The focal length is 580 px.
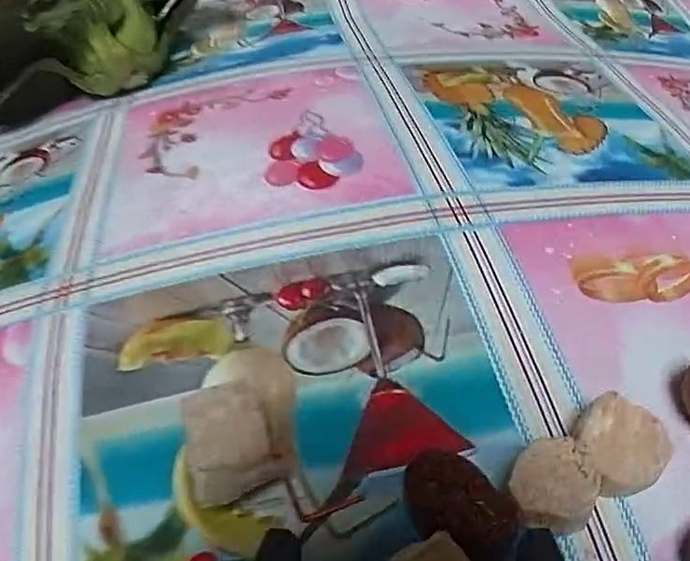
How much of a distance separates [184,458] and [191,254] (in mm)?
78

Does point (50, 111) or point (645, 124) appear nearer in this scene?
point (645, 124)

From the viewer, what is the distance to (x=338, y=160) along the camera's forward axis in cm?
23.2

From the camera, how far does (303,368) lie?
0.527ft

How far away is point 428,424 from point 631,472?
0.054 metres

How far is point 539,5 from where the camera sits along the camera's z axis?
376 millimetres

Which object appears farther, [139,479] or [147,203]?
[147,203]

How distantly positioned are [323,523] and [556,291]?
4.09 inches

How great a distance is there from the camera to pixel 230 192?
221mm

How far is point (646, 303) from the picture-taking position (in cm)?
17.3

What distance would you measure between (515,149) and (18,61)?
258 millimetres

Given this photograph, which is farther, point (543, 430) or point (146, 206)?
point (146, 206)

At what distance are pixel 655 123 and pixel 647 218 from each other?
0.093 metres

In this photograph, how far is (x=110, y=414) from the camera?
0.154 meters

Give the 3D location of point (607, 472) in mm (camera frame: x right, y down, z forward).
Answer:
(63, 44, 121)

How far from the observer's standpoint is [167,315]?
178 mm

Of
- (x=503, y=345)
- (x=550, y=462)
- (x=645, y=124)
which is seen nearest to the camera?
(x=550, y=462)

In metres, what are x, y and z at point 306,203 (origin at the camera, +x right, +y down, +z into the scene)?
(-0.015, -0.029, 0.213)

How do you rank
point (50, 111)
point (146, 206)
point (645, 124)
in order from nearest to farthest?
point (146, 206)
point (645, 124)
point (50, 111)

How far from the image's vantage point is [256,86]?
28.7cm

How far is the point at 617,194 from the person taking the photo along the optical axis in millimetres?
214

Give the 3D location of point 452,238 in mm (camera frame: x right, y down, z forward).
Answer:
(36, -15, 195)

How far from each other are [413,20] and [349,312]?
0.258 m
